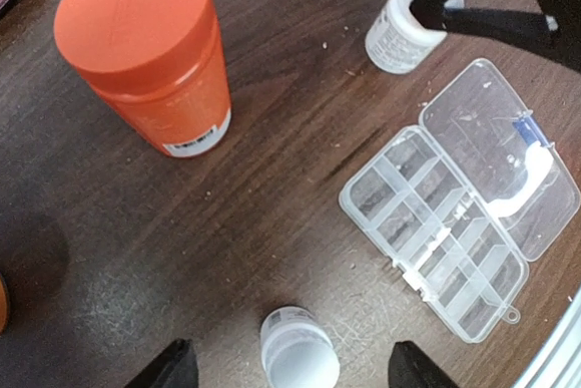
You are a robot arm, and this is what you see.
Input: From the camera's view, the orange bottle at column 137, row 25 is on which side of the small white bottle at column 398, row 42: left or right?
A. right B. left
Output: B
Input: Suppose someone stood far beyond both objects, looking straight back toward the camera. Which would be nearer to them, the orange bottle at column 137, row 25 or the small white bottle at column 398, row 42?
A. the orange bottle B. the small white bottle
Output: B
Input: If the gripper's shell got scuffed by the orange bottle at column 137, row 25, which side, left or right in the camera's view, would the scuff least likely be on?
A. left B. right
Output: B
